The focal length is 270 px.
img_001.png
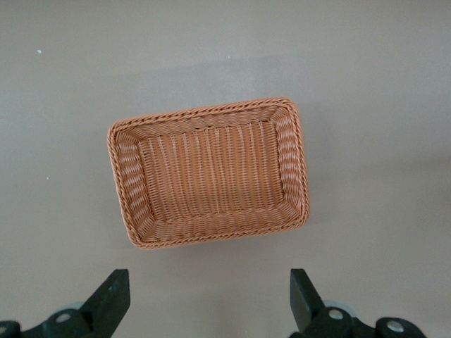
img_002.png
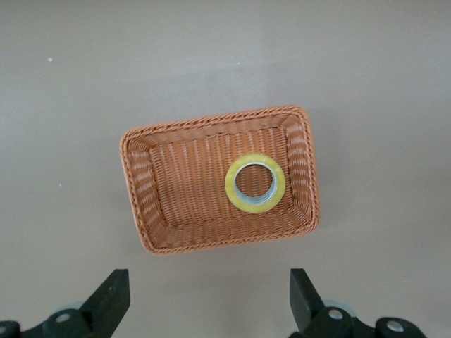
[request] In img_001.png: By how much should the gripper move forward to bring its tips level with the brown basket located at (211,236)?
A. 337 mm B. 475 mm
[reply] A
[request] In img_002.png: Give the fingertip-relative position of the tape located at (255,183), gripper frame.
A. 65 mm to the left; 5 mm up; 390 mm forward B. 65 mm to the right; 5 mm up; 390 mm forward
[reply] B
